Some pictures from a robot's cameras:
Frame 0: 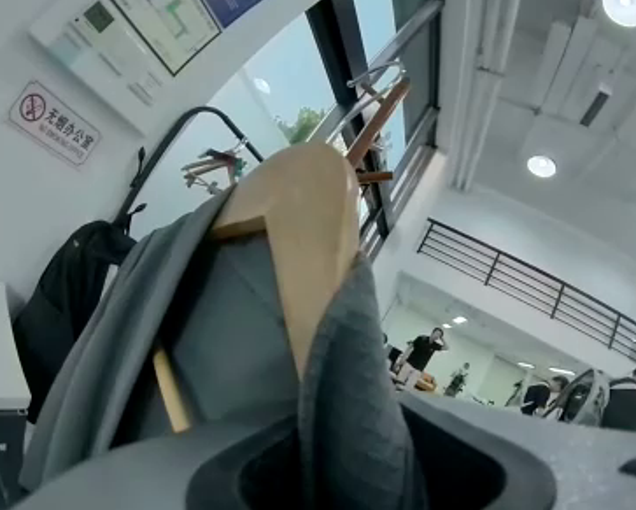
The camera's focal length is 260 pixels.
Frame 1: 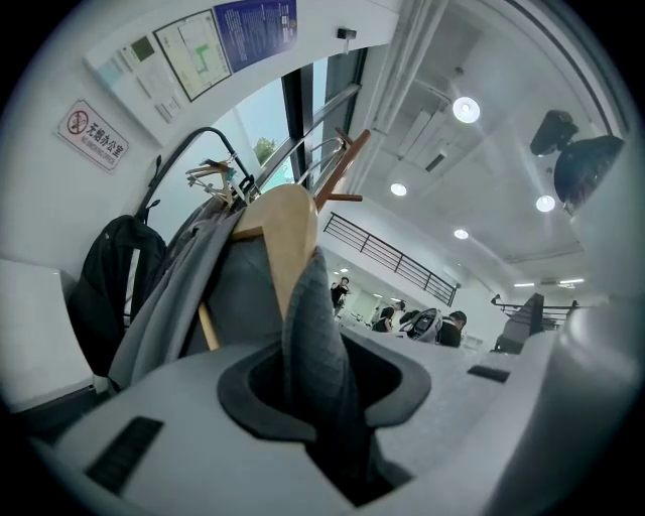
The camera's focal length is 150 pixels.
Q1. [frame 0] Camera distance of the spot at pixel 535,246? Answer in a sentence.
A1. Measured from the camera, the spot at pixel 535,246 is 4.17 m away.

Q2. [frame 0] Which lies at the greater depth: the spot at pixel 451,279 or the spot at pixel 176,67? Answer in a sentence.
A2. Between the spot at pixel 451,279 and the spot at pixel 176,67, the object deeper in the scene is the spot at pixel 451,279.

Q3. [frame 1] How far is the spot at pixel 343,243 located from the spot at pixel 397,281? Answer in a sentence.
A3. The actual distance between the spot at pixel 343,243 and the spot at pixel 397,281 is close to 2.39 m.

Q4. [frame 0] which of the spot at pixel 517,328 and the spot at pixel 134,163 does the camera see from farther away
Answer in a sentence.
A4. Between the spot at pixel 134,163 and the spot at pixel 517,328, the one that lies farther from the camera is the spot at pixel 517,328.

